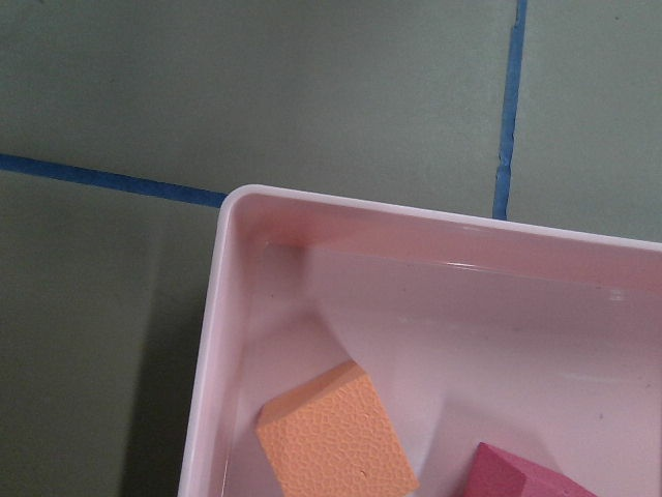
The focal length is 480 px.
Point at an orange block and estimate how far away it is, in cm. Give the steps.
Position in the image: (336, 436)
Endpoints: (274, 475), (390, 422)
Apparent size = sqrt((390 - 274)**2 + (475 - 422)**2) = 128 px
Actual size ~ 6.3 cm
Depth = focal length * actual size / apparent size = 480 * 6.3 / 128 = 23.6 cm
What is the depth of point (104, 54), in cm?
31.6
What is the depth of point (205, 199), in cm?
31.1
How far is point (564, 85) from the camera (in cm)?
34.4
